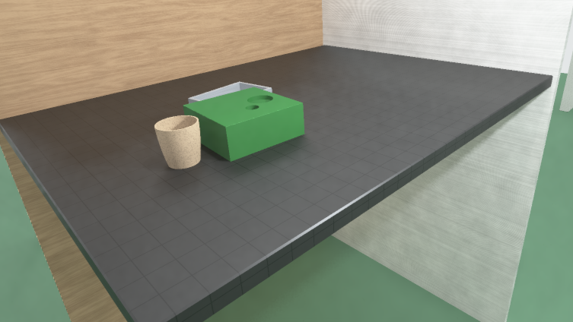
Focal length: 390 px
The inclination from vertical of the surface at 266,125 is 0°.
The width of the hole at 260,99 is 2 inches.
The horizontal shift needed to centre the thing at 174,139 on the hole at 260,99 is 7 inches.
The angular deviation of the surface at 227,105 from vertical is 90°.
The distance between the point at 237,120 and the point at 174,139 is 4 inches.
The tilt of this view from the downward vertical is 63°.
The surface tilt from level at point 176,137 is 87°.
